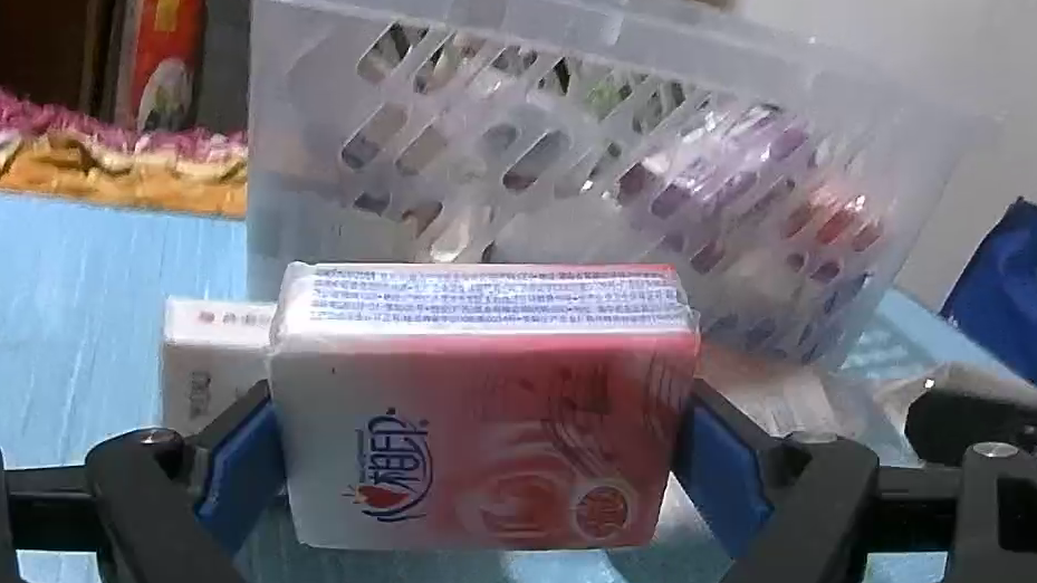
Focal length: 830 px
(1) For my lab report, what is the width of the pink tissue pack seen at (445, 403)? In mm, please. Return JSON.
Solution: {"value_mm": 66}
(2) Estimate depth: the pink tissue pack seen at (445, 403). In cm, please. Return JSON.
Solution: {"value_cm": 13}
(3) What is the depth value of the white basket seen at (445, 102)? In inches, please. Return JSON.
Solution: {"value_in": 9}
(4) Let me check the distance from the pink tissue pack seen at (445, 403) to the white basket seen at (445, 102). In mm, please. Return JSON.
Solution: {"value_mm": 125}
